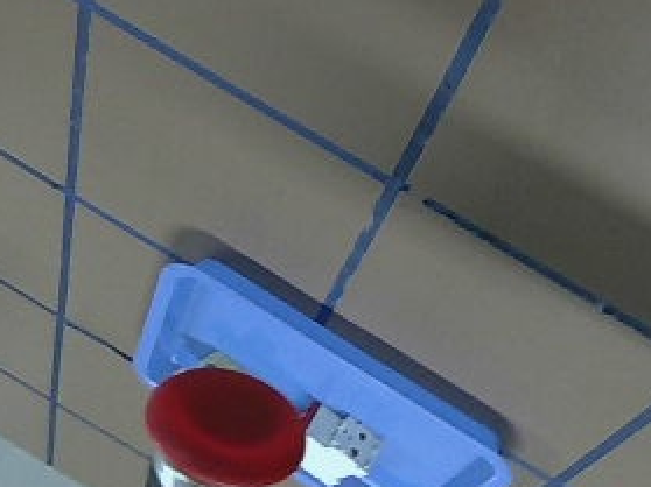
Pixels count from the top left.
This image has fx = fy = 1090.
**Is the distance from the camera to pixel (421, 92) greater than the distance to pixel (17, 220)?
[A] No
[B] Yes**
[A] No

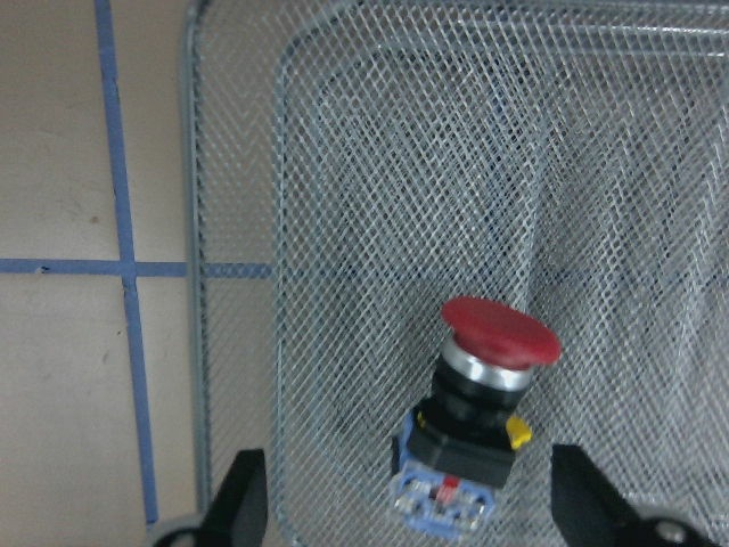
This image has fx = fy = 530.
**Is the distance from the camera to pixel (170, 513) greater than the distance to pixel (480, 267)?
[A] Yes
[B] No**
[A] Yes

